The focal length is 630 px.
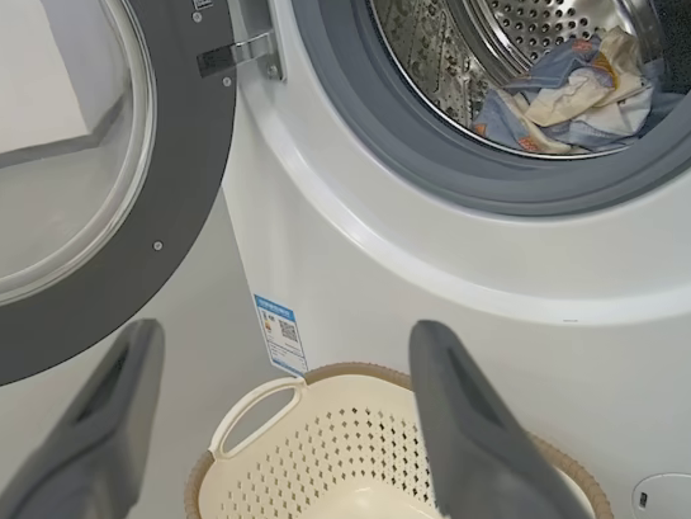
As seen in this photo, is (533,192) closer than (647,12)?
Yes

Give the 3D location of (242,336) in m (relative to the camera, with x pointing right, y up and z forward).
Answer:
(-0.141, -0.105, 0.836)

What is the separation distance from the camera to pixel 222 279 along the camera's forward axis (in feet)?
3.155

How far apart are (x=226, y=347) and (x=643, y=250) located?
1.819ft

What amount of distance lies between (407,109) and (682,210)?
0.212m

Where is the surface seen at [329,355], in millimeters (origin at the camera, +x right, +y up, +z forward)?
(-20, -103, 669)

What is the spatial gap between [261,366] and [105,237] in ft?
1.200

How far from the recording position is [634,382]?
440mm

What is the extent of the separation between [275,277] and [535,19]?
39.1cm

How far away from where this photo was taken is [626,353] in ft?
1.418

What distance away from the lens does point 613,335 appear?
431 mm

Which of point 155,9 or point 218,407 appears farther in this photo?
point 218,407

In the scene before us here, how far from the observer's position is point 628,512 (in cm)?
50.8

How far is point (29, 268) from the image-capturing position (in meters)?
0.433

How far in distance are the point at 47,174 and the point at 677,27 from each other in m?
0.588

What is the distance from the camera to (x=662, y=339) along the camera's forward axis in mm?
410

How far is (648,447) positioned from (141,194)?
0.405 metres

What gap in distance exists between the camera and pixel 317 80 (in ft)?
1.608

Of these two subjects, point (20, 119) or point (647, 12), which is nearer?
point (20, 119)

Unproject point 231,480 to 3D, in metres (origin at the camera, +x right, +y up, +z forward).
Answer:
(-0.096, -0.184, 0.517)

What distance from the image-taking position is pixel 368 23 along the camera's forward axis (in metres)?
0.503
